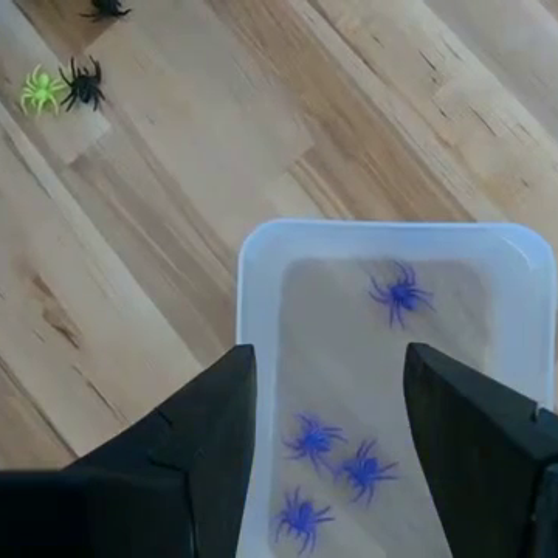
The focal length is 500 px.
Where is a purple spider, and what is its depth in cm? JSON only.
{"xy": [299, 518], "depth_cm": 26.4}
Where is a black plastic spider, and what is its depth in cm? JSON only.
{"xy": [86, 92], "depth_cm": 29.8}
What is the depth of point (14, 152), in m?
0.301
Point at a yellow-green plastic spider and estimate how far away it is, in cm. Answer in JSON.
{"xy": [41, 90], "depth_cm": 30.1}
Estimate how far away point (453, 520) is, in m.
0.085
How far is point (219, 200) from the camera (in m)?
0.284
